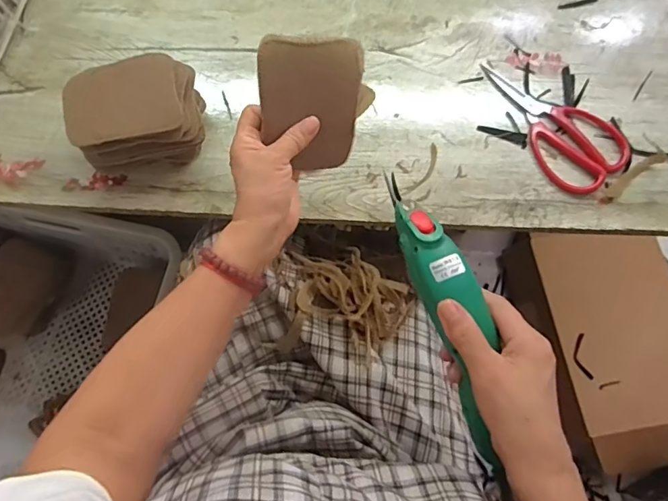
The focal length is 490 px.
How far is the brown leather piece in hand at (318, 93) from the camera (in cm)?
43.8
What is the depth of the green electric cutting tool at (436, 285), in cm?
38.5
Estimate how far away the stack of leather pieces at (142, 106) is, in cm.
52.0
